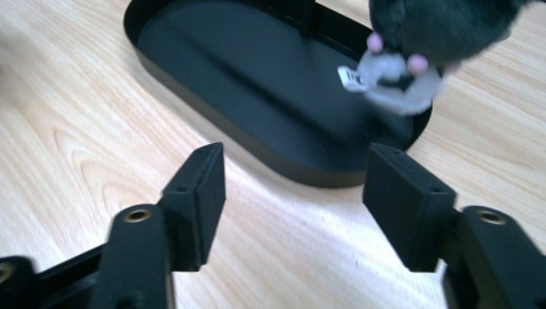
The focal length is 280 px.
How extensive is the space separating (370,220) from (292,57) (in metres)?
0.17

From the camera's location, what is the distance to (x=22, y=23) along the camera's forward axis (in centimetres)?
30.2

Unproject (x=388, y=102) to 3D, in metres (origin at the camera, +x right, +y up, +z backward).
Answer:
(0.077, 0.035, -0.186)

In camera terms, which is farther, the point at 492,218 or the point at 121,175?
the point at 121,175

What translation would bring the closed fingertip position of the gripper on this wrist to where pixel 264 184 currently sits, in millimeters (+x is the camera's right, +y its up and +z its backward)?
(-15, -16, -97)

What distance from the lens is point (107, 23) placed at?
0.993 ft

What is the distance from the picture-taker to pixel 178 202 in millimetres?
70

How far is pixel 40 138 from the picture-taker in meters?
0.23

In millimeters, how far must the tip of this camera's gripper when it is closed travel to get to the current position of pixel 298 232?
93

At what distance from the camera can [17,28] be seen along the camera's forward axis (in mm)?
298

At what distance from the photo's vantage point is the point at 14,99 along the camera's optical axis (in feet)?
0.82

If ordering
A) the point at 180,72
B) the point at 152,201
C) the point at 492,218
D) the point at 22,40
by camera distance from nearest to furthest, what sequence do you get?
the point at 492,218 < the point at 152,201 < the point at 180,72 < the point at 22,40

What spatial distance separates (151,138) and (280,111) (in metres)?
0.11

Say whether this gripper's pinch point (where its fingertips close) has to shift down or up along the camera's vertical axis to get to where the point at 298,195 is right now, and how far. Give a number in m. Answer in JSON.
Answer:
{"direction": "down", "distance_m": 0.023}

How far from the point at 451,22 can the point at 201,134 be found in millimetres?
181

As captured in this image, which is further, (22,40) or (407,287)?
(22,40)

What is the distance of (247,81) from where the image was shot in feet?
0.85

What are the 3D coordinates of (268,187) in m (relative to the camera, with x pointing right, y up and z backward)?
(-0.003, -0.025, -0.208)

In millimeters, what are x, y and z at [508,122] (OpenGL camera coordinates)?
(203, 27, -239)

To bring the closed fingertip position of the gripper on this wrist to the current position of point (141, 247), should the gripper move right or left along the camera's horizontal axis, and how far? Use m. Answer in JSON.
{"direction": "left", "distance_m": 0.036}

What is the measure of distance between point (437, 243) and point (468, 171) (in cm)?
18.0

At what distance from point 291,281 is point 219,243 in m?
0.05

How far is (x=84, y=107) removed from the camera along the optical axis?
0.806 ft

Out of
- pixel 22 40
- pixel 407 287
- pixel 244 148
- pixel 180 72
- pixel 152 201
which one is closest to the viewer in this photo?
pixel 407 287

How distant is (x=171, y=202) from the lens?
0.231ft

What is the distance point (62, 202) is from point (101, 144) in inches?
2.01

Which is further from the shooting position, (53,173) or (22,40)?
(22,40)
